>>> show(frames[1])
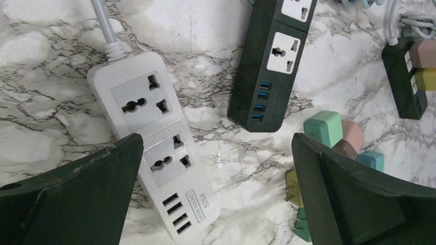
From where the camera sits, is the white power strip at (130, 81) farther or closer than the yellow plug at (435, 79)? Closer.
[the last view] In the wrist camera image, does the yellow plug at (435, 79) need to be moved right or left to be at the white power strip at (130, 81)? Left.
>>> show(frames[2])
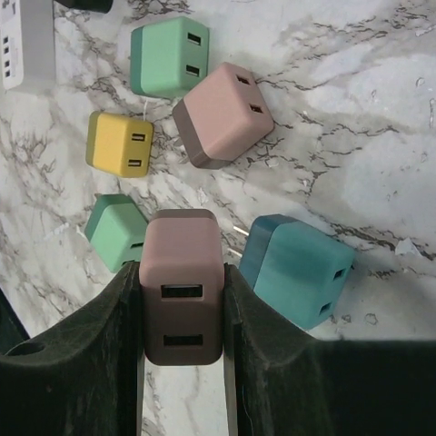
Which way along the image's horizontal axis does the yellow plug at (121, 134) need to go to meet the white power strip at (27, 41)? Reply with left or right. Left.
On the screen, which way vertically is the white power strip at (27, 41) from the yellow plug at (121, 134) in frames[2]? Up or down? Up.
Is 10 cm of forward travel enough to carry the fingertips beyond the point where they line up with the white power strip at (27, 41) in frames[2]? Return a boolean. False
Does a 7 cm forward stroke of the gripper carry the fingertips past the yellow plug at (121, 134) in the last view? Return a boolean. False
